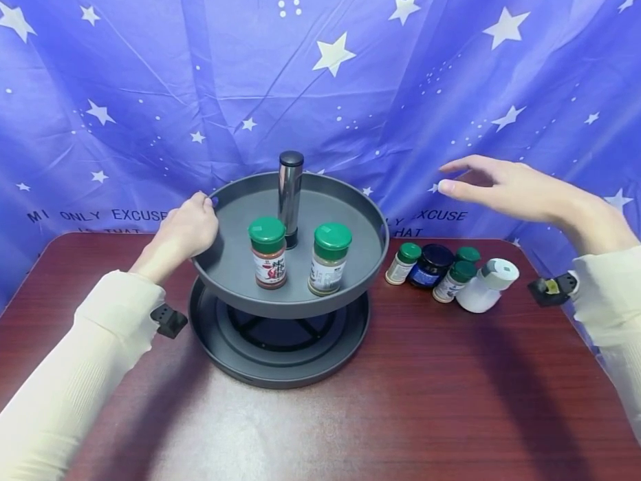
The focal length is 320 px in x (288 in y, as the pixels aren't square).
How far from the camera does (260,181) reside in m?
0.495

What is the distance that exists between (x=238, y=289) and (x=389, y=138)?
364 millimetres

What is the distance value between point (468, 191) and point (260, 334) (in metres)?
0.378

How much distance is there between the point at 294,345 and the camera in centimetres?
51.7

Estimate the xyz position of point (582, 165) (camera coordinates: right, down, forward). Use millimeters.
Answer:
(457, -146, 632)

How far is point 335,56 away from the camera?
0.389m

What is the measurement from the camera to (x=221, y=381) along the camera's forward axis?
0.473 metres

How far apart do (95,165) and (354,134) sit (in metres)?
0.441

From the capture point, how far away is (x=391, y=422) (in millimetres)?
474

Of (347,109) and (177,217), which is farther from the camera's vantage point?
(347,109)

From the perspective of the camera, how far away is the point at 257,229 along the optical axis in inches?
12.28

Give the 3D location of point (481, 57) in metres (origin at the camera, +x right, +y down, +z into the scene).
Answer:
(0.214, -0.274, 0.466)

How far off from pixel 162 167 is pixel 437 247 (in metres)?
0.498

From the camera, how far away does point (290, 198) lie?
361 millimetres

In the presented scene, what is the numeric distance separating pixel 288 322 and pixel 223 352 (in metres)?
0.119

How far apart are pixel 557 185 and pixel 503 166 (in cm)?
5.4

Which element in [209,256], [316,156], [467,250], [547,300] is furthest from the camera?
[467,250]

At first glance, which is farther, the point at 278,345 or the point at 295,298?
the point at 278,345

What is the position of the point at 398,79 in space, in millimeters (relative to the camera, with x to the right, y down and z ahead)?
(98, -229, 431)

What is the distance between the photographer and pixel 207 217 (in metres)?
0.374

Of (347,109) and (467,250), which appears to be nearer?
(347,109)

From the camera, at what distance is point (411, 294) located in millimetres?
641

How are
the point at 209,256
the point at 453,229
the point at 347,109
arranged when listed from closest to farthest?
the point at 209,256 < the point at 347,109 < the point at 453,229
